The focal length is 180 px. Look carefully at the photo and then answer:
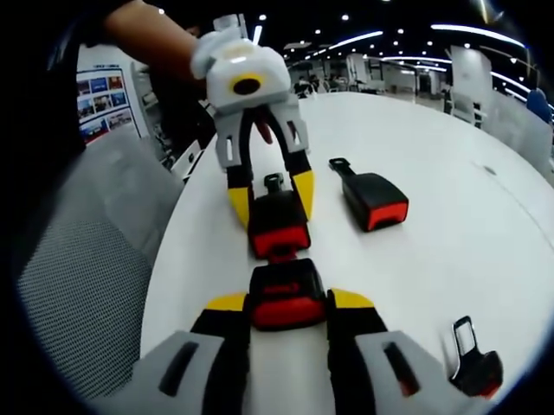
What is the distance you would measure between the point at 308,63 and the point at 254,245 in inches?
265.21

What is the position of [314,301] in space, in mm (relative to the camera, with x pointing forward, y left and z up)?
(99, -19, -53)

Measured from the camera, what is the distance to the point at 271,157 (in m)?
0.34

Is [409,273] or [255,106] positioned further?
[255,106]

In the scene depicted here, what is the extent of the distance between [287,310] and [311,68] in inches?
265.37

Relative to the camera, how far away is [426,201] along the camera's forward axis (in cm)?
17.2

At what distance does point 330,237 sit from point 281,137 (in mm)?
111

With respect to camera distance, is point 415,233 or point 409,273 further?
point 415,233

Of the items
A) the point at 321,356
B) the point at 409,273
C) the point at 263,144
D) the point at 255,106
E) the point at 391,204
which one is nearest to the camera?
the point at 321,356

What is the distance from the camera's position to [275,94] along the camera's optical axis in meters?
0.14

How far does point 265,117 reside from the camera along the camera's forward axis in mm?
182

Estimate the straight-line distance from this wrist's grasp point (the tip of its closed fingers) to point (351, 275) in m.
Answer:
0.05

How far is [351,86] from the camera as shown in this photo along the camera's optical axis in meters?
4.21

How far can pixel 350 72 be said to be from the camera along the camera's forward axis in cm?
414.8

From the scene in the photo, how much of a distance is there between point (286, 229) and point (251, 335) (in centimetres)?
8.7

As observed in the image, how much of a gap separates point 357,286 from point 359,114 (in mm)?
618

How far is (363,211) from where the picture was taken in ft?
0.50

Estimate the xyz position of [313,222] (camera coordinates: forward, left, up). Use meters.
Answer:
(0.186, -0.031, -0.011)

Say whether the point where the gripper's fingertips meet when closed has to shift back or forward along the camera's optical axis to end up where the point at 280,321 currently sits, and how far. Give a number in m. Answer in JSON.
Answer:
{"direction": "back", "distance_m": 0.026}

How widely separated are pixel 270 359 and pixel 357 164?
0.27 meters

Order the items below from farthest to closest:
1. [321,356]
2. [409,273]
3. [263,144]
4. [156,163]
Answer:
[263,144]
[156,163]
[409,273]
[321,356]

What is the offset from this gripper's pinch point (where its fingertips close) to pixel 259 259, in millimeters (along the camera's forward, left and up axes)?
(37, 26, 18)

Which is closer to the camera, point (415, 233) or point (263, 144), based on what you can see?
point (415, 233)

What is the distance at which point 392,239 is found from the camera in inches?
5.80

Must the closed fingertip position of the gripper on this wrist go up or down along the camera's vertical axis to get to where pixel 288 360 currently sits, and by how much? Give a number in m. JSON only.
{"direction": "down", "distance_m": 0.036}

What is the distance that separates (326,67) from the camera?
4441 mm

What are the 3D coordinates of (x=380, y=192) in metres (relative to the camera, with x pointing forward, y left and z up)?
(0.156, -0.093, 0.019)
